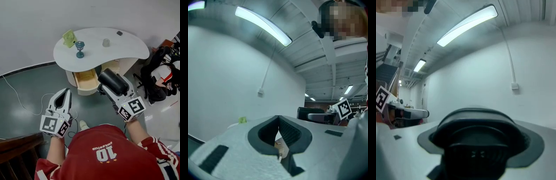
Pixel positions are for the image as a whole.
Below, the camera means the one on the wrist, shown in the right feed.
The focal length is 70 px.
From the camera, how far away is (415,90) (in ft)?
15.693

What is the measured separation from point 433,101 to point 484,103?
1.931 m

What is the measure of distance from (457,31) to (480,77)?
36.26 inches

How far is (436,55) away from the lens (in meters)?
2.145

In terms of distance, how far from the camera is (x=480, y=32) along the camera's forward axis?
1204mm

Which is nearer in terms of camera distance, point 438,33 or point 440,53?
point 438,33

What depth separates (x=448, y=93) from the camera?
5.657ft

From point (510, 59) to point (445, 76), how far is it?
5.732 ft

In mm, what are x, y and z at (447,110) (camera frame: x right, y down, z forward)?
(-472, 532, 1665)

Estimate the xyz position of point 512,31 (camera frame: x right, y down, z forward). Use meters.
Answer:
(0.854, -1.122, 0.790)

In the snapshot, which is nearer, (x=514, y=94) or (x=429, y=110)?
(x=514, y=94)

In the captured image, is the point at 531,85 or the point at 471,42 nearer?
the point at 531,85

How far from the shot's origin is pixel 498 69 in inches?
37.40

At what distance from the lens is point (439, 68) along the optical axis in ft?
7.732

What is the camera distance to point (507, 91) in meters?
0.822

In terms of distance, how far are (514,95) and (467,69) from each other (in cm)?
104.8

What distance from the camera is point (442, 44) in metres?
1.200

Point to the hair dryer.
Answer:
[474, 155]
